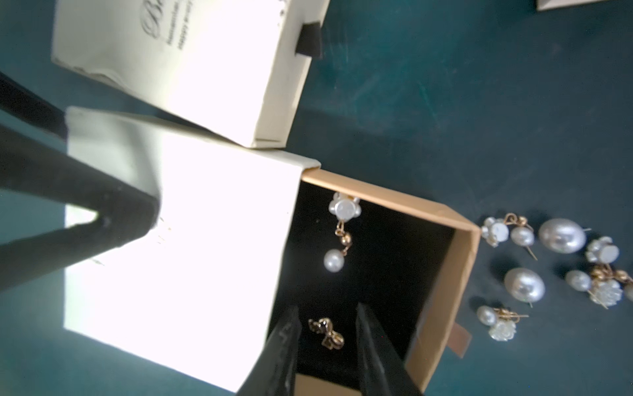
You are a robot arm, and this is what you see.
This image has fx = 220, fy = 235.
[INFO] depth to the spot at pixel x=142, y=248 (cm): 9.1
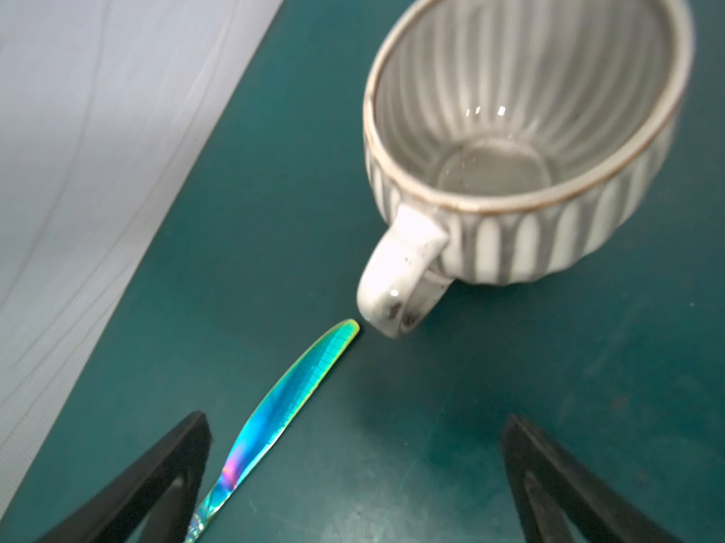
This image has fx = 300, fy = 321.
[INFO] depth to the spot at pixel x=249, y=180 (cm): 22.1
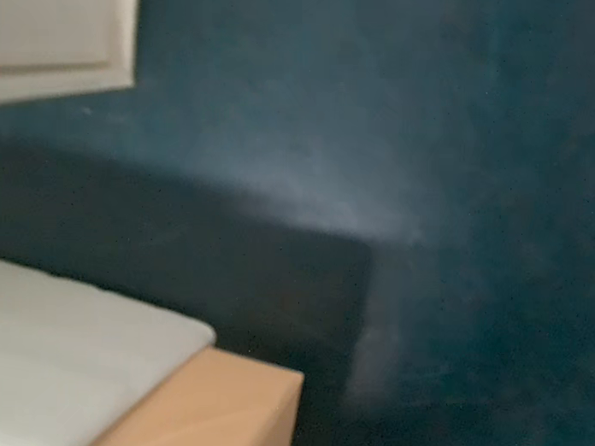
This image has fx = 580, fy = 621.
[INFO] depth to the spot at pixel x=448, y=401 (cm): 8.8
